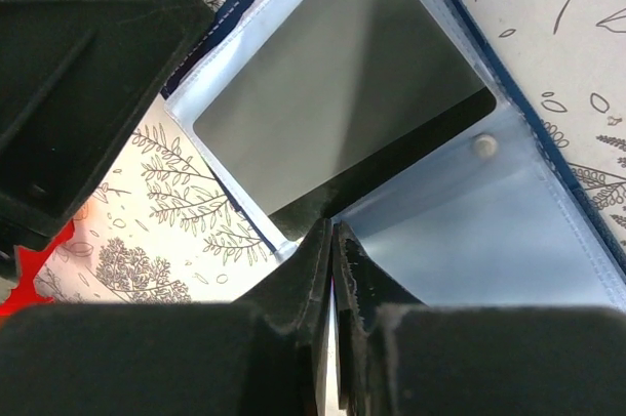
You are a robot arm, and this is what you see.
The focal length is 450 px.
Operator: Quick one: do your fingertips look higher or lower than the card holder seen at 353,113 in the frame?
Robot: lower
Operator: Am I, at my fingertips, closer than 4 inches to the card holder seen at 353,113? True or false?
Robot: true
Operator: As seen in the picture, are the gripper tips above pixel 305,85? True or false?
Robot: false
